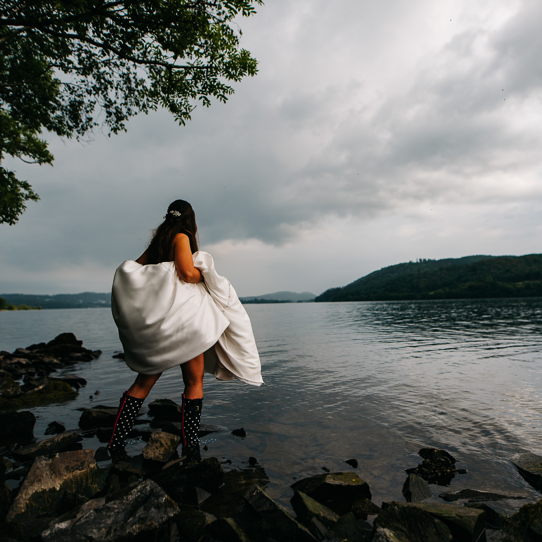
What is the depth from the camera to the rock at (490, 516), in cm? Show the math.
Edge pixels: (466, 503), (501, 529)
Actual size across the view ≈ 40.7 cm
Apparent size = √((501 - 466)² + (529 - 503)²) = 44 px
Focal length ≈ 350 px
Distance from the camera = focal length · actual size / apparent size = 350 · 40.7 / 44 = 323.8 cm
